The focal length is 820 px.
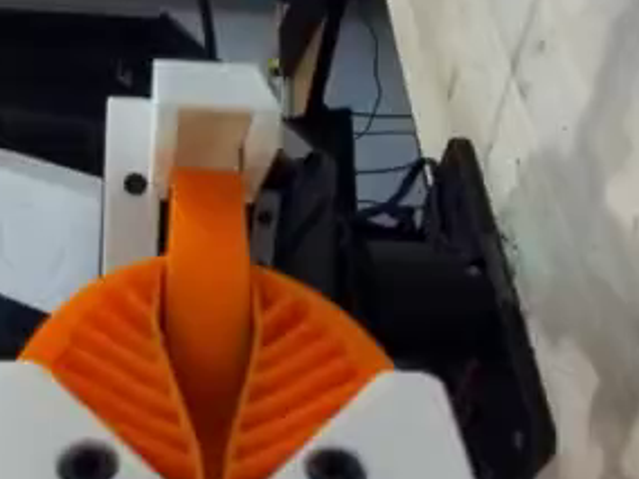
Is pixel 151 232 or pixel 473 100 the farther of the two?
pixel 473 100

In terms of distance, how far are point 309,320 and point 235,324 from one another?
15 mm

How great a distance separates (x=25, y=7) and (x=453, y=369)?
2.81 m

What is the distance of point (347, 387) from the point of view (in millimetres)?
157

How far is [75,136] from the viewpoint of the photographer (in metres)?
0.36

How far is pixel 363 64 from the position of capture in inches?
92.16

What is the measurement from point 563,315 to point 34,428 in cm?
28.8

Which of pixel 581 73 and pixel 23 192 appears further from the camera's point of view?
pixel 581 73

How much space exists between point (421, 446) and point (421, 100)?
18.38 inches

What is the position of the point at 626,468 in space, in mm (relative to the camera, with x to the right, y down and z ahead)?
(110, 84, 324)

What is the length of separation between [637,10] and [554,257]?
0.362ft

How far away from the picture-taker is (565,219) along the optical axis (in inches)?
14.83

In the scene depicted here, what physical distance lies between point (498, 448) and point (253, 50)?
251.2 cm

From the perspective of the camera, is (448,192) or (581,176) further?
(448,192)

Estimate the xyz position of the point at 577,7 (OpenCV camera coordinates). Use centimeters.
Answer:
(10.9, -10.0, 37.7)

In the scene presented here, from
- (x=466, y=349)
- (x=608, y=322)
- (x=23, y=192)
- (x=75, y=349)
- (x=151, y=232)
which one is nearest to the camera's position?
(x=75, y=349)

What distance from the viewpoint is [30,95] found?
2.90m

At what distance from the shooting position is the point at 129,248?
28.0 centimetres

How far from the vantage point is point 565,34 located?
385mm

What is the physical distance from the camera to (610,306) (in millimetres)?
339

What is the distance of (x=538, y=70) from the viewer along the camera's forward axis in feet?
1.35

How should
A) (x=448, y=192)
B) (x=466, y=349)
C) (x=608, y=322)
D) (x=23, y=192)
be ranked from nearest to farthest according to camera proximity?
(x=23, y=192)
(x=608, y=322)
(x=466, y=349)
(x=448, y=192)

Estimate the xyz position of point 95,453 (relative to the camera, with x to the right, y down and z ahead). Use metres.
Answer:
(-0.036, 0.035, 0.129)
